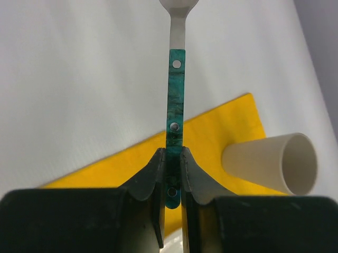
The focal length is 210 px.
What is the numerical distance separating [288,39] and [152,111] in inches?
16.65

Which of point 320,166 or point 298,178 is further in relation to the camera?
point 320,166

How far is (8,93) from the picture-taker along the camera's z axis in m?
0.24

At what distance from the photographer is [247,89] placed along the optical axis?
425mm

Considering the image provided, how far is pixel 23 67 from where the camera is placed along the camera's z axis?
0.25 m

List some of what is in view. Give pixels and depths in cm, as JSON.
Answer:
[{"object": "handle", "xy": [175, 100], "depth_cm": 14.6}]

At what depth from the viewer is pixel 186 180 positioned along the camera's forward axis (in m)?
0.09

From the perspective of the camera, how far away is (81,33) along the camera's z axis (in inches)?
11.07

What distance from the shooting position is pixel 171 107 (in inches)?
5.72

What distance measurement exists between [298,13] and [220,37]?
339 mm

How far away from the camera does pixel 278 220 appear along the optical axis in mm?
31

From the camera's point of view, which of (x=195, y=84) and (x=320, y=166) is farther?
(x=320, y=166)

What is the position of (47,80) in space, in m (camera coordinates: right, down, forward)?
(-0.156, -0.059, 0.257)

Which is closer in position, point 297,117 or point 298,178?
point 298,178

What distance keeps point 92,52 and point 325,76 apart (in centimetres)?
61.6

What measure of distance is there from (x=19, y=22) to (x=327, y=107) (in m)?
0.72

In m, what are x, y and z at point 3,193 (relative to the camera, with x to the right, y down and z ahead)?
(-0.188, 0.075, 0.227)

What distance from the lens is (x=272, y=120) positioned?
1.488 ft
